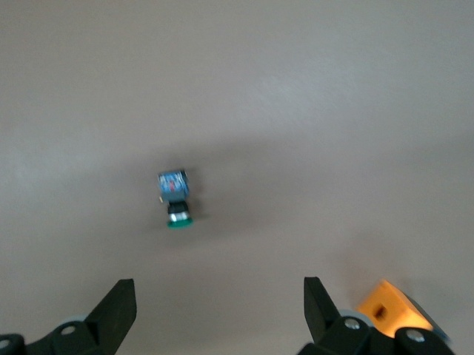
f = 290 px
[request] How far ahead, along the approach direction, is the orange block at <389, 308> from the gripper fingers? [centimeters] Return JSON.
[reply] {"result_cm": 19.7}
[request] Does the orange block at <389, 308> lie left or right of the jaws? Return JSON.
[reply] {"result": "right"}
